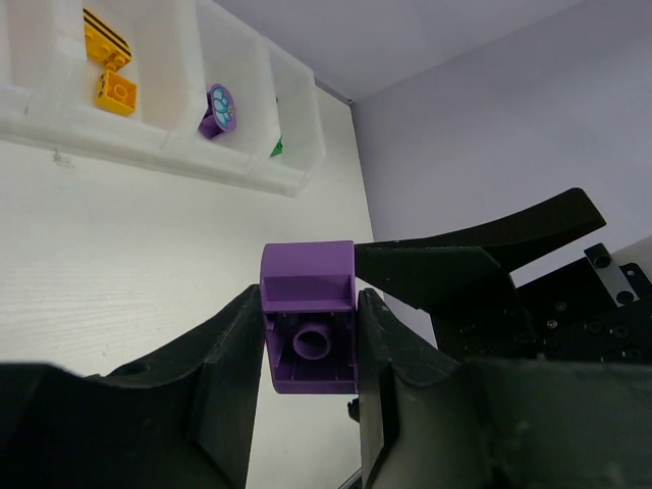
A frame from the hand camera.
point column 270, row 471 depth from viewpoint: 481 millimeters
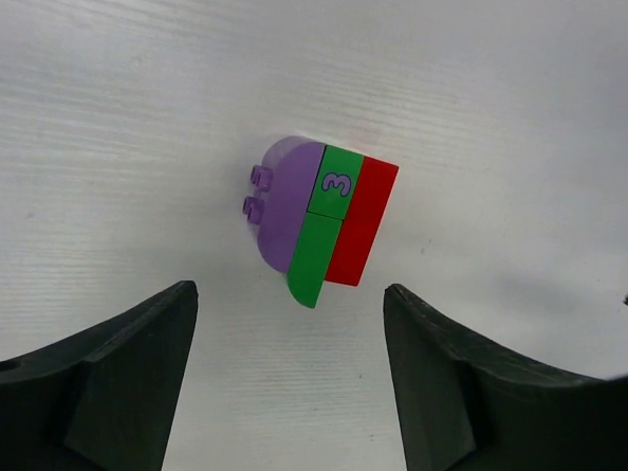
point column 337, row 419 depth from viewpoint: 276 millimeters
